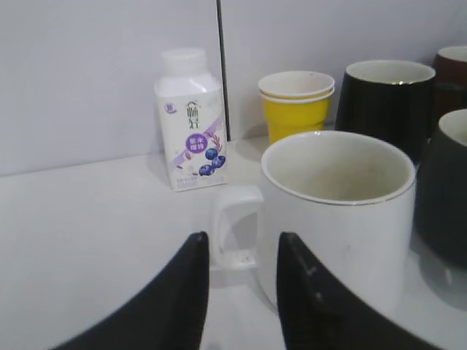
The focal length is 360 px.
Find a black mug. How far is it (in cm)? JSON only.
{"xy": [384, 105], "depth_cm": 32.8}
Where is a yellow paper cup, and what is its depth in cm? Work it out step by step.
Pixel: (289, 117)
Edge pixels: (266, 118), (327, 114)
Apparent span = sqrt((327 - 266)^2 + (118 - 114)^2) = 61 px
True span ≈ 5.6 cm
Depth = focal length * true span / apparent span = 360 * 5.6 / 61 = 33.0 cm
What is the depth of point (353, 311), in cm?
7.3
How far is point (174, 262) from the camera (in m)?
0.10
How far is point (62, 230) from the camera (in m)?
0.30
